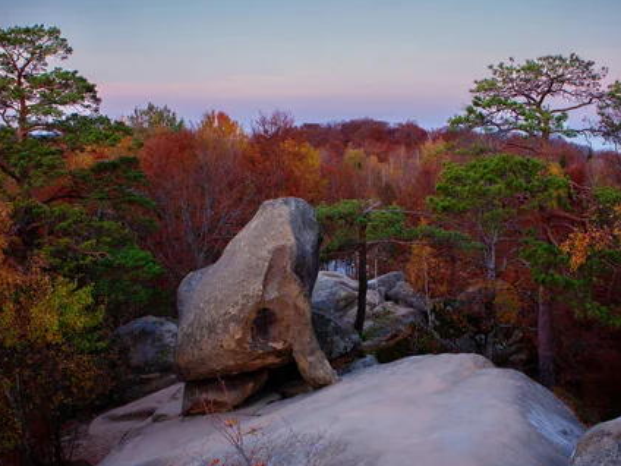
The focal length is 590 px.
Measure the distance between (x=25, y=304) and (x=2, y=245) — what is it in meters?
2.26

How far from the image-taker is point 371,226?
1928 centimetres

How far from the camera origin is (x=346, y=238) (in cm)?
2079

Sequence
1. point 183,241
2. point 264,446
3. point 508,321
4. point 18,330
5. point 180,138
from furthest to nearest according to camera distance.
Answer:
point 180,138, point 183,241, point 508,321, point 18,330, point 264,446

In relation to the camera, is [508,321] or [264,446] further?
[508,321]

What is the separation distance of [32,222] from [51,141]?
277 cm

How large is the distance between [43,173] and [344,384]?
461 inches

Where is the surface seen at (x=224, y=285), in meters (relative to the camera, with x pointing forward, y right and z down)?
(15.69, -2.26, 1.38)

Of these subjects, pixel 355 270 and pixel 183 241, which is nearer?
pixel 183 241

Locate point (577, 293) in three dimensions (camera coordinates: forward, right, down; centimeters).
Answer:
(1628, 753, 171)

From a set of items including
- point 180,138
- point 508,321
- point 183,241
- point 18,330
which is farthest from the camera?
point 180,138

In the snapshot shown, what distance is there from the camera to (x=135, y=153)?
3636cm

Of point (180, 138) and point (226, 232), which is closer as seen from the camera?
point (226, 232)

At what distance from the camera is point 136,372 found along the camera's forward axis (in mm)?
22641

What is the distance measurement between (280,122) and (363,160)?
2429 cm

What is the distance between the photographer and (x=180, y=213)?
3086 centimetres

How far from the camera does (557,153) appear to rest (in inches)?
1426

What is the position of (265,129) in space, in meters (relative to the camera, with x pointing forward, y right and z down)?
(41.02, -3.04, -7.07)

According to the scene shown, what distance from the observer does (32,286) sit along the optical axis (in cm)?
1554

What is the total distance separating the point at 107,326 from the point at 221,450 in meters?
11.8

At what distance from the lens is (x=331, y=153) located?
7252 cm

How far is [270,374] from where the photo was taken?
17340mm

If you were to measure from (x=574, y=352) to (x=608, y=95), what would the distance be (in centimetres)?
1062
